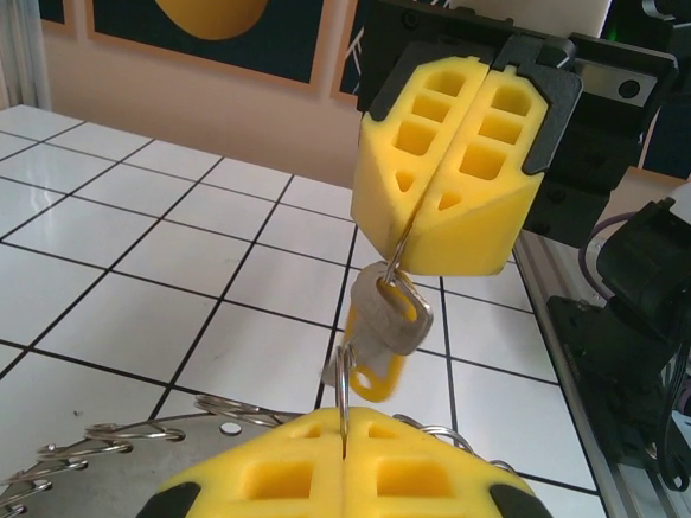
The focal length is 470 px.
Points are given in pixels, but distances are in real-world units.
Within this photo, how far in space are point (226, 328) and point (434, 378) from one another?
170 mm

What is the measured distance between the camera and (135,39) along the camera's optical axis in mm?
640

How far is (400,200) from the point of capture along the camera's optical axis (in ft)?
0.382

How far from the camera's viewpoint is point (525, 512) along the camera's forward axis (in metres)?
0.058

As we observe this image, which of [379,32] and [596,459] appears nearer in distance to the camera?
[379,32]

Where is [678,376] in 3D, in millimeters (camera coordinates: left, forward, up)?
(-255, 358, -90)

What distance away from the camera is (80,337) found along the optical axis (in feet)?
1.086

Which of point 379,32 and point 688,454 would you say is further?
point 688,454

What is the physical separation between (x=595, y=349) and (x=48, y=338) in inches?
17.10

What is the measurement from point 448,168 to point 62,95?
29.85 inches

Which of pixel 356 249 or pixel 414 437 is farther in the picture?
pixel 356 249

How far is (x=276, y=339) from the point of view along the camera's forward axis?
1.223ft

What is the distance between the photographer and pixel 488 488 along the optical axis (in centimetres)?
6.3

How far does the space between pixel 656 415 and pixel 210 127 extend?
0.632m

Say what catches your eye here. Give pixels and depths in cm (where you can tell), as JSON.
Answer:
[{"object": "keyring", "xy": [91, 448]}, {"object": "yellow-ended key", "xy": [382, 336], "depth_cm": 12.8}]

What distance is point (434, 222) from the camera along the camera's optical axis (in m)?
0.114

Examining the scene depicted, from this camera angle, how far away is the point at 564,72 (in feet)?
0.443

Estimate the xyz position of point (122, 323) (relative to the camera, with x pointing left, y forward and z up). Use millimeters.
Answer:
(169, 351, -49)
